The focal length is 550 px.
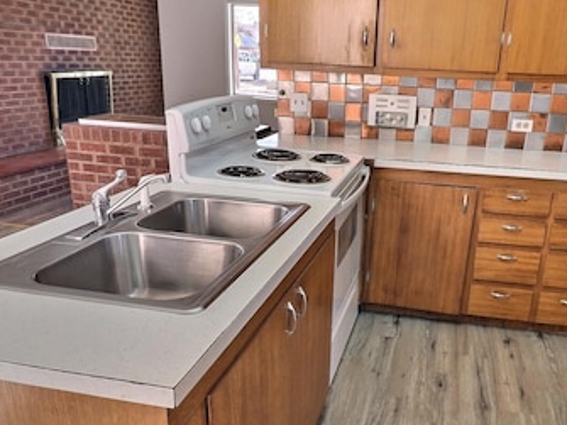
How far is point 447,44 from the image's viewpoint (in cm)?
275

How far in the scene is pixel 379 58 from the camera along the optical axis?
9.33 ft

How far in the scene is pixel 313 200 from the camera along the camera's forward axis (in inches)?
73.2

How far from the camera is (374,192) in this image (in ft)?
9.14

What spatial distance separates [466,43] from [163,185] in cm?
168

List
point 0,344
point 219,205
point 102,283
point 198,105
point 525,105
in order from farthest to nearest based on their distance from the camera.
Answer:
point 525,105 > point 198,105 > point 219,205 > point 102,283 > point 0,344

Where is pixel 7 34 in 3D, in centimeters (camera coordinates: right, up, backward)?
(-240, 155, -524)

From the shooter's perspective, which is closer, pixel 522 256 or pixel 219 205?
pixel 219 205

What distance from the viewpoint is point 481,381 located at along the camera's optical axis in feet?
7.79

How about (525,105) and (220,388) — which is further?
(525,105)

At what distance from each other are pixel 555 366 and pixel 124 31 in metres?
6.27

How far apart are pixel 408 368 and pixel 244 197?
4.02 feet

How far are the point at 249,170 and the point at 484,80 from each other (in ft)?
4.71

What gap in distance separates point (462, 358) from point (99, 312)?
2.00 m

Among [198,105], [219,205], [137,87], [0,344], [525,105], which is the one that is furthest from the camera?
[137,87]

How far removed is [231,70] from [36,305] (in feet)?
23.0

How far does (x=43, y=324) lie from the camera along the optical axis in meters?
1.02

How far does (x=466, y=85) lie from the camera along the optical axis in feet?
9.94

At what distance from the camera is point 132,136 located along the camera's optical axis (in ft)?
13.5

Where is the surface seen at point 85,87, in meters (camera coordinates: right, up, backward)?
(-2.09, 1.32, -6.25)

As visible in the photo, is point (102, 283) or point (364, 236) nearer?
point (102, 283)

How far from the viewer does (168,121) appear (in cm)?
224

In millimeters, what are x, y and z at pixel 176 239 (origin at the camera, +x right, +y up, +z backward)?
(-273, -74, -1473)
